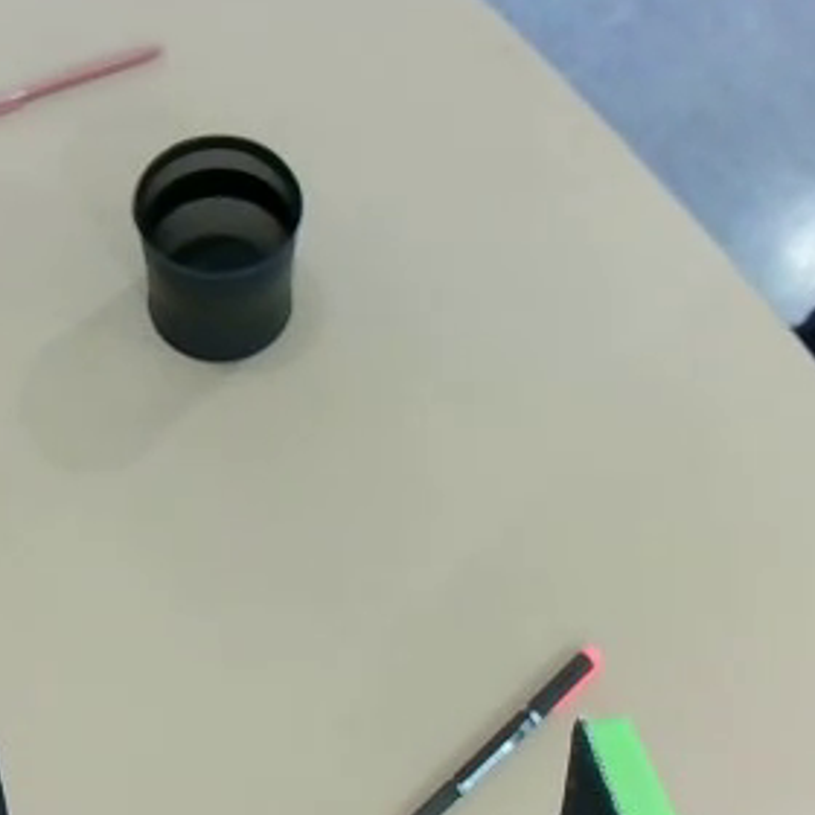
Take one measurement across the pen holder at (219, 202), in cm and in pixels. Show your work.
Physical size ≈ 11.9 cm
Opposite edges: (218, 138), (218, 359)
Size in pixels = 359 - 138 = 221 px
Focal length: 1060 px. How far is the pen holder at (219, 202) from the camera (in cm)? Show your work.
Depth = focal length × physical size / size in pixels = 1060 × 11.9 / 221 = 57.1 cm
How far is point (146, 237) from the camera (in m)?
0.505
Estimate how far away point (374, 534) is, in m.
0.552
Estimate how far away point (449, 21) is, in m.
0.676
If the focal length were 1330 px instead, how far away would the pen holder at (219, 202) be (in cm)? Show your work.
Depth = focal length × physical size / size in pixels = 1330 × 11.9 / 221 = 71.6 cm
